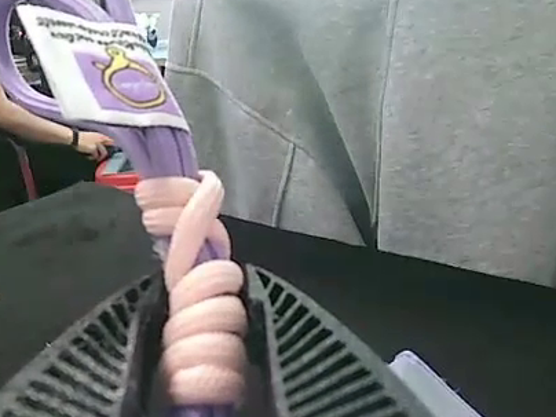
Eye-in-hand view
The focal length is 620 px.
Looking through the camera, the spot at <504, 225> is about 49.3 centimeters away.
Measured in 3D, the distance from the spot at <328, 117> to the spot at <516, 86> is 15.8 centimeters.
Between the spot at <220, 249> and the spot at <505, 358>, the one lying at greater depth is the spot at <505, 358>.
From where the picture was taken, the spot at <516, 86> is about 45.5 centimeters away.
